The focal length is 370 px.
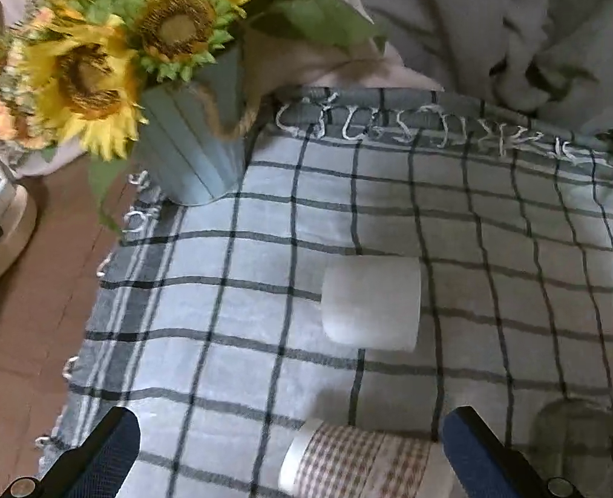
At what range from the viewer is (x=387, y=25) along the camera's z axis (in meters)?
0.396

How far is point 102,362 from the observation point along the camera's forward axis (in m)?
0.279

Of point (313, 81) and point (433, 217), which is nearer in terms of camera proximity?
point (433, 217)

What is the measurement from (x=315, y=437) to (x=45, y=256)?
38.8 cm

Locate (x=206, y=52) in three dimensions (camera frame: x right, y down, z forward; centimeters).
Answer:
(-5.4, -11.3, 18.5)

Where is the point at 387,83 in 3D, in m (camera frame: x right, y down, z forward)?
(0.099, -0.206, 0.420)

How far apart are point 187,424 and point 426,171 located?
1.117 feet

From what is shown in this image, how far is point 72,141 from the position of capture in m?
0.484

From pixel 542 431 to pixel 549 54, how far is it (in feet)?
1.244

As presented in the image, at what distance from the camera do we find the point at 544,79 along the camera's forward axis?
34.5cm

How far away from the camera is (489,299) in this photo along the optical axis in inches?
11.46

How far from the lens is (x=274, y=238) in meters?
0.347

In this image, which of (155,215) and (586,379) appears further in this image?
(155,215)

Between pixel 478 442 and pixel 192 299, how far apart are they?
27.3 cm

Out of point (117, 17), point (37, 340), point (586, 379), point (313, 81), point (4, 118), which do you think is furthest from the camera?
point (313, 81)

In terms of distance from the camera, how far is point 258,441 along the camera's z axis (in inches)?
9.31

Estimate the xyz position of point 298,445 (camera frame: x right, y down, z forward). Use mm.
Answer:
(-4, 111, 191)

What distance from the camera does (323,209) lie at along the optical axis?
1.193 ft

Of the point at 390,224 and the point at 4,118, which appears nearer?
the point at 4,118

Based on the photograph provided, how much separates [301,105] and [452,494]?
0.418 metres

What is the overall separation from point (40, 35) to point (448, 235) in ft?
1.203

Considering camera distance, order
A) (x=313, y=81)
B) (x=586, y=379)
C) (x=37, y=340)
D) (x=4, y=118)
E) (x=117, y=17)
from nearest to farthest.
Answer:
(x=117, y=17)
(x=4, y=118)
(x=586, y=379)
(x=37, y=340)
(x=313, y=81)

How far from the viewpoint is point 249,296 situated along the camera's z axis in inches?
12.19
